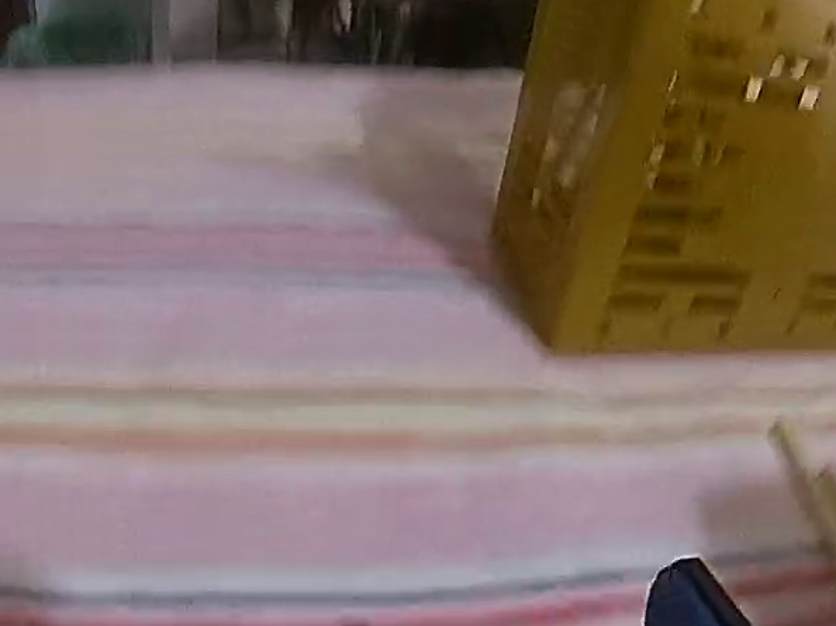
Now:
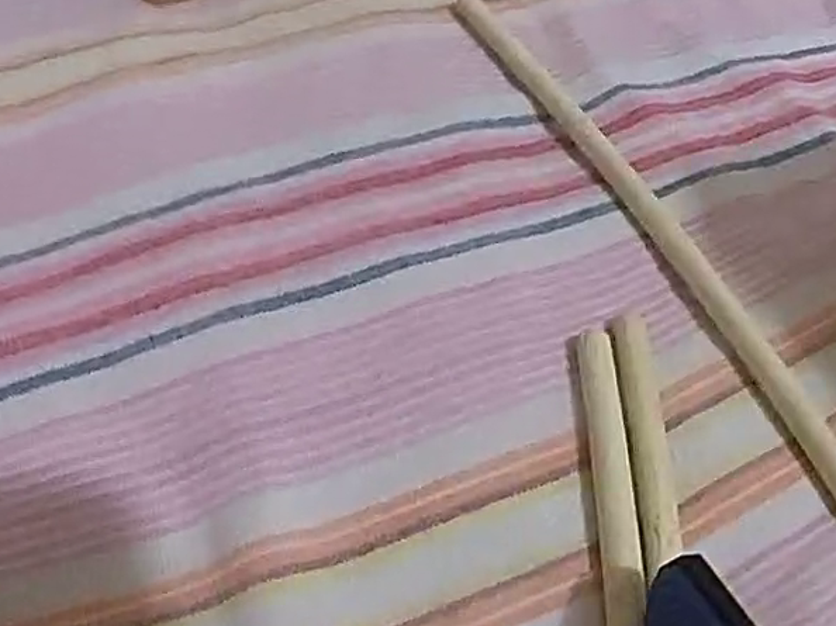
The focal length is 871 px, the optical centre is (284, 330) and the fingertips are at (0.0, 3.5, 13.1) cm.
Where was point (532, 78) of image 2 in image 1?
[835, 515]
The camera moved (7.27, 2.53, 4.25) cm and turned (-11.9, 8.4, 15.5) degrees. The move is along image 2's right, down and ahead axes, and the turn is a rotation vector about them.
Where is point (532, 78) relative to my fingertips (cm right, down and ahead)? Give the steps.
Same point in image 1: (835, 515)
Lens distortion: too large to triangulate
Depth: about 19.0 cm
Right of the camera: about 5.8 cm
Down from the camera: about -5.8 cm
Offset = (right, down, depth) - fingertips = (5.8, -5.8, 19.0) - (0.0, 3.5, 13.1) = (5.8, -9.3, 5.9) cm
Is that point where the fingertips would close? no
